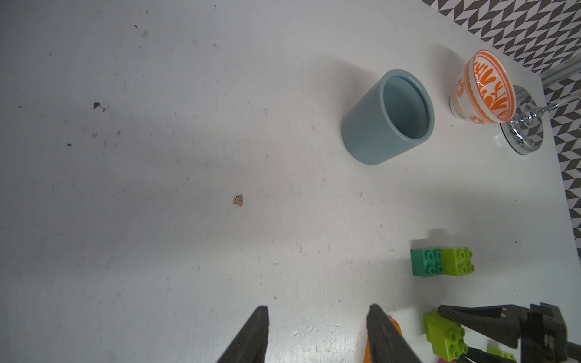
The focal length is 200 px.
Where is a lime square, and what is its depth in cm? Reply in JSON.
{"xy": [446, 338], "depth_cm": 23.0}
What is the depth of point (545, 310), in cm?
19.4
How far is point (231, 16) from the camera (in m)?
0.23
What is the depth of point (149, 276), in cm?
16.3
